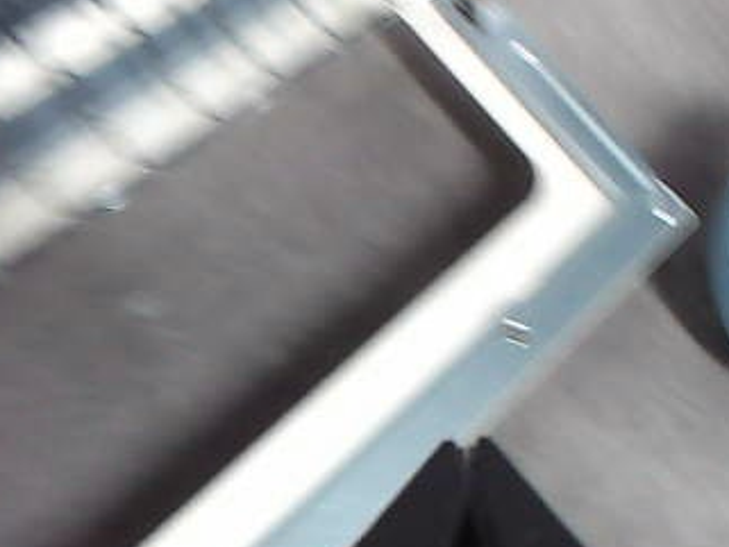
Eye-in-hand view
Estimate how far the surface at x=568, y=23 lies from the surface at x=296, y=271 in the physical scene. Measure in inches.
Approximately 6.4 inches

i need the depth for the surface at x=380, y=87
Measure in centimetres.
Approximately 39.6 centimetres

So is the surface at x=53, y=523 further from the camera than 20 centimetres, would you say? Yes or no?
Yes

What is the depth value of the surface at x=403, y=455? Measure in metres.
Approximately 0.312 metres

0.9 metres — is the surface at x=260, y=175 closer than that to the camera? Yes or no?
Yes

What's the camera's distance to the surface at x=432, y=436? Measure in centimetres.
Approximately 31.5 centimetres

